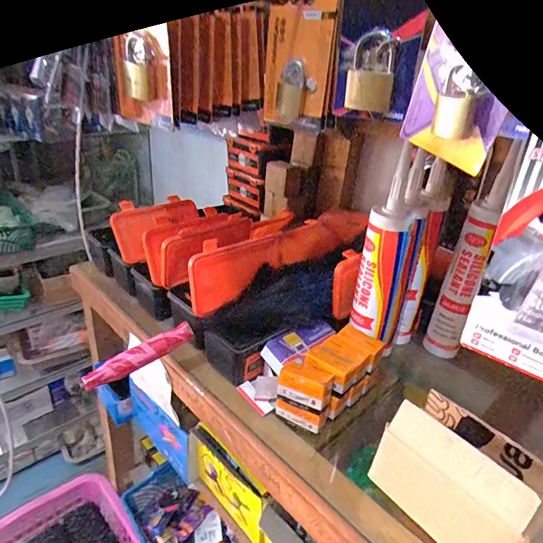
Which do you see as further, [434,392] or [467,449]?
[434,392]

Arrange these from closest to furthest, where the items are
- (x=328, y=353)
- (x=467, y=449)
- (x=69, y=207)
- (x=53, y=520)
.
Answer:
(x=467, y=449)
(x=328, y=353)
(x=53, y=520)
(x=69, y=207)

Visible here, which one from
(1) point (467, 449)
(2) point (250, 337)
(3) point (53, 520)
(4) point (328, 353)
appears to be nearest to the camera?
(1) point (467, 449)

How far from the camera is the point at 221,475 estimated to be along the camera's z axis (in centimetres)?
59.1

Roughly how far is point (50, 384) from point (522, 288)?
4.756 feet

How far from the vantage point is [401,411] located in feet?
1.181

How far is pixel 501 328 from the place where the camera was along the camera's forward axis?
0.731 feet

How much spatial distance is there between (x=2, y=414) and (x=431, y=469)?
1.351 m

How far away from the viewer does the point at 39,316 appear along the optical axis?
1217 millimetres

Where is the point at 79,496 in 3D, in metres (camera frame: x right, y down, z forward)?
(-0.453, 0.531, 0.962)

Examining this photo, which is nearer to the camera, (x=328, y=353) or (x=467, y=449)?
(x=467, y=449)

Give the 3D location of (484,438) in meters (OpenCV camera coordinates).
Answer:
(0.185, 0.145, 0.355)

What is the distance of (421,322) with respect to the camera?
59.4cm

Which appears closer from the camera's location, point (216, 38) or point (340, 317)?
point (216, 38)

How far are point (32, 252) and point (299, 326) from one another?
2.916ft

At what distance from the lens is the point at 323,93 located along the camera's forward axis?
0.345 meters

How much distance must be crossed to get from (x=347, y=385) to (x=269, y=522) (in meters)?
0.201

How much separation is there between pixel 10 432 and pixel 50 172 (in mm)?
1144

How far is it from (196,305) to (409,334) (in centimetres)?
31.2

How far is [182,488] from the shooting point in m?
0.882

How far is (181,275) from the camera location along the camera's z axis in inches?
22.43

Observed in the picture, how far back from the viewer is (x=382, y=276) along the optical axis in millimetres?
458

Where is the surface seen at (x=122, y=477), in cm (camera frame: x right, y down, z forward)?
(-35.2, 48.6, 96.6)
